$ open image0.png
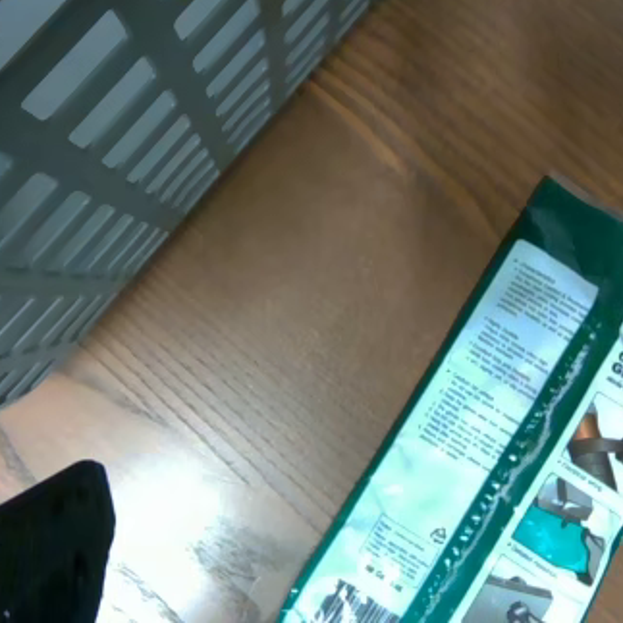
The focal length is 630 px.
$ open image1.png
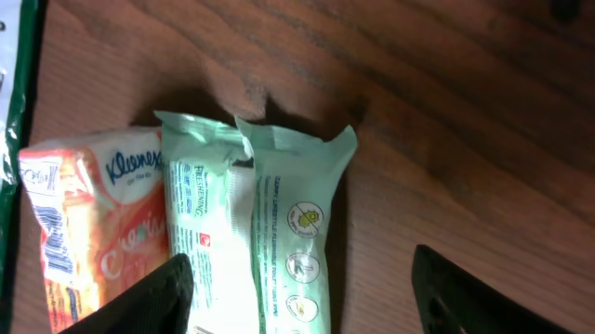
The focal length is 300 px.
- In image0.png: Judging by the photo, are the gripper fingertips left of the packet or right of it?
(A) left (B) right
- A
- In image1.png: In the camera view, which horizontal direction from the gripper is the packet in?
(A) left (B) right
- A
